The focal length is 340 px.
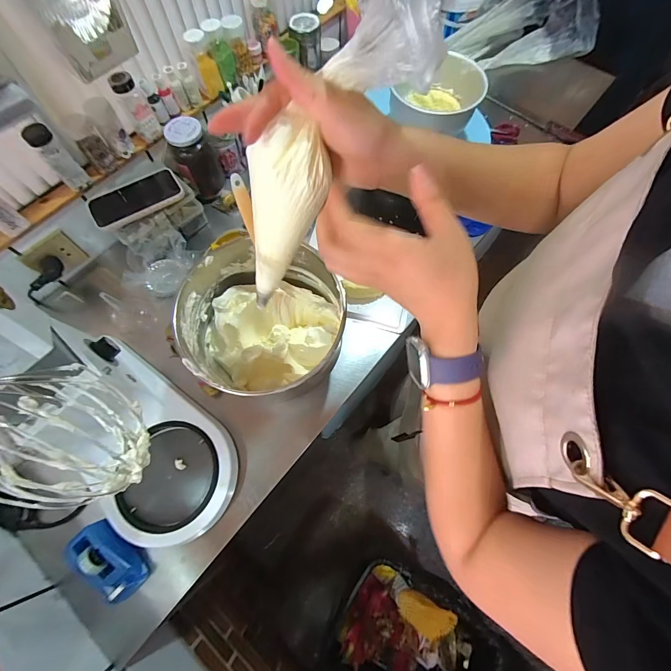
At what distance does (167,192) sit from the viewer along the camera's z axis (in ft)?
2.52

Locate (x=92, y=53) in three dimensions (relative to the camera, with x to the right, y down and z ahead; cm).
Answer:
(-34.6, -40.1, 48.5)

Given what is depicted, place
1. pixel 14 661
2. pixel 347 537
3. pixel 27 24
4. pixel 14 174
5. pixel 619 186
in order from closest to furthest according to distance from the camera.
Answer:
pixel 619 186, pixel 14 661, pixel 27 24, pixel 14 174, pixel 347 537

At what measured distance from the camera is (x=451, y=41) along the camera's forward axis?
94.1 cm

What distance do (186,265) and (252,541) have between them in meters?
0.92

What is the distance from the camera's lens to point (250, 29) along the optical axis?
715 millimetres

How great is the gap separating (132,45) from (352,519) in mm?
1391

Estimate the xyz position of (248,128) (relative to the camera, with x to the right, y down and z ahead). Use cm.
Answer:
(-6.9, -16.6, 27.3)

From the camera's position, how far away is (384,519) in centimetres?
126.3

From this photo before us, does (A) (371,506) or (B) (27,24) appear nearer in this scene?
(B) (27,24)

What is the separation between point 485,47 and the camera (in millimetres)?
955

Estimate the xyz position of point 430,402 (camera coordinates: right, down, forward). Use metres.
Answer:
(0.082, 0.058, 0.293)

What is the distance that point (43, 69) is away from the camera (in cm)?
51.4

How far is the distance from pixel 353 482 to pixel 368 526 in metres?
0.16

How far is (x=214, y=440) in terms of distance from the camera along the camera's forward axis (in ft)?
1.91

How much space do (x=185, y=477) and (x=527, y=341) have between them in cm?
55.7

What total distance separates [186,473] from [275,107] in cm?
55.0

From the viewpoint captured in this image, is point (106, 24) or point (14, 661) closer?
point (14, 661)

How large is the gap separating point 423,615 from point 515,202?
34.90 inches

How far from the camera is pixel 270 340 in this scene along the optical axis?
1.874ft

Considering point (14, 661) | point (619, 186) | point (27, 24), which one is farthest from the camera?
point (27, 24)

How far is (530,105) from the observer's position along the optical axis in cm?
100.9

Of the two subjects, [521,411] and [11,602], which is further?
[11,602]
